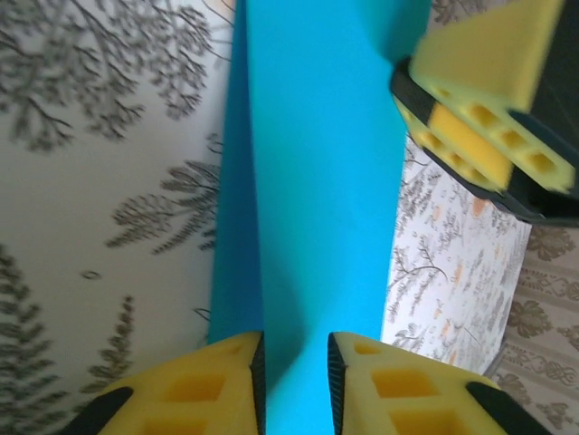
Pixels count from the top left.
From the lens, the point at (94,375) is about 7.5 cm away.
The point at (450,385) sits 6.3 cm from the camera.
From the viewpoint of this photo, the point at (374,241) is 14.3 cm away.
